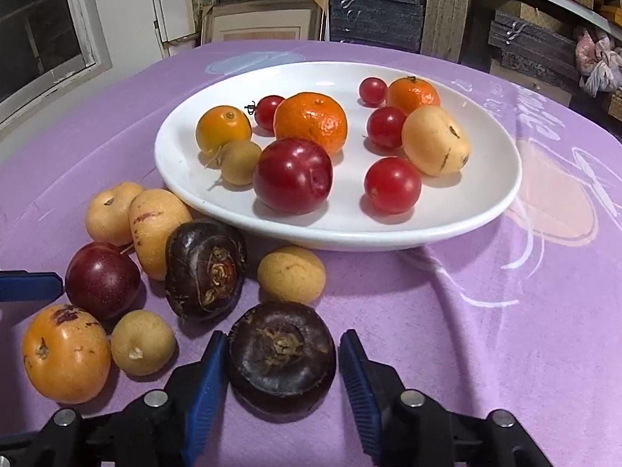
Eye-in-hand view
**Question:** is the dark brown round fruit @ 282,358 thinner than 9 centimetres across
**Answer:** yes

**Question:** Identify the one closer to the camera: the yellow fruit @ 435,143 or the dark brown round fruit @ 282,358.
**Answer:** the dark brown round fruit

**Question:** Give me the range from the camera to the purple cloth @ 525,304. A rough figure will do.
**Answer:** 13 centimetres

